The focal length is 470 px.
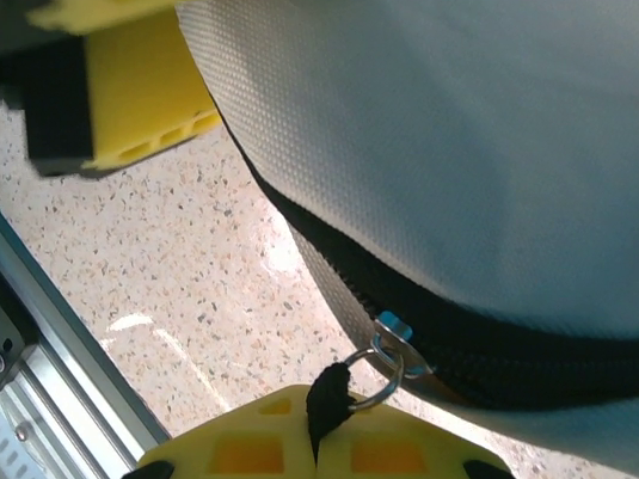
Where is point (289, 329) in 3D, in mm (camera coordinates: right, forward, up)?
(-13, 200, -38)

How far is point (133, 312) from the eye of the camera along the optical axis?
237 mm

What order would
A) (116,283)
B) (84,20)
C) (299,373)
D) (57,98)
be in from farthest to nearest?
(116,283) > (299,373) > (57,98) > (84,20)

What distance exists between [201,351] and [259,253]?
6.2 centimetres

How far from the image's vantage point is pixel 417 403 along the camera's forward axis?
0.18 metres

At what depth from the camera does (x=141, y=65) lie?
12.3 centimetres

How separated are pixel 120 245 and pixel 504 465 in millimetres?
211

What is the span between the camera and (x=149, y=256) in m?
0.23

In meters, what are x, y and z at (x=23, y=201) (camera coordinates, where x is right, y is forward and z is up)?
(-0.165, 0.255, 0.021)

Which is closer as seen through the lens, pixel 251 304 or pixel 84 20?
pixel 84 20

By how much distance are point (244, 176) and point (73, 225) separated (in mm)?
110

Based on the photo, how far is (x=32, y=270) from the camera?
263mm

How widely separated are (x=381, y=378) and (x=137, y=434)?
5.93 inches

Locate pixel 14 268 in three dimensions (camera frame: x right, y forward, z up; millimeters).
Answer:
(-179, 269, -17)

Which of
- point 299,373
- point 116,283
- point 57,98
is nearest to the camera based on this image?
point 57,98

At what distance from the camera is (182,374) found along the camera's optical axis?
23.1cm

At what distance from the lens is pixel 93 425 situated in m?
0.27

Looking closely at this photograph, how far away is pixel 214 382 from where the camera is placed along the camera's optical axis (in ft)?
0.73

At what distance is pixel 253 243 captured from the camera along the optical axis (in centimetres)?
19.9

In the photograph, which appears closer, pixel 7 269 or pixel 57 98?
pixel 57 98

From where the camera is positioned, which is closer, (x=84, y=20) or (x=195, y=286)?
(x=84, y=20)
